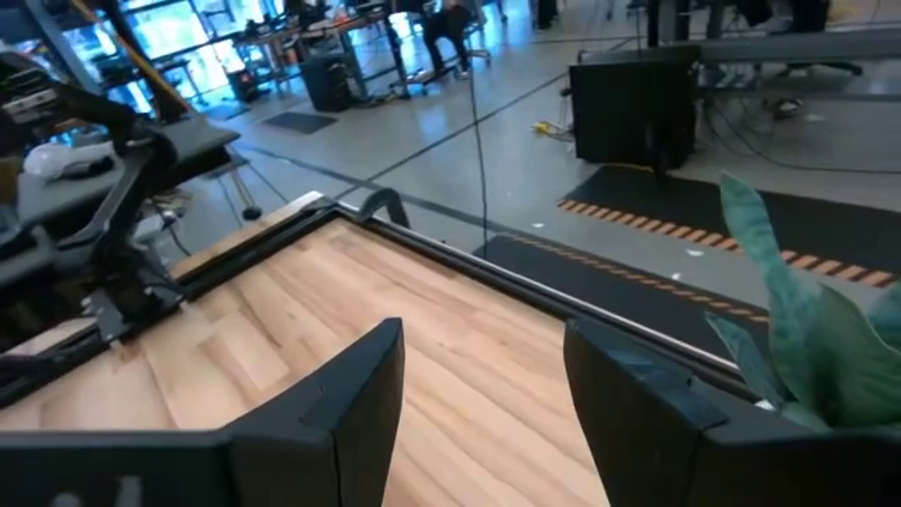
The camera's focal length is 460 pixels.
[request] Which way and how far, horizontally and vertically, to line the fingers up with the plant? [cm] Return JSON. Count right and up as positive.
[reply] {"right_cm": 18.1, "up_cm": -8.1}
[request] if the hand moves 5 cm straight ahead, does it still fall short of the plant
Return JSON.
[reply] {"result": true}
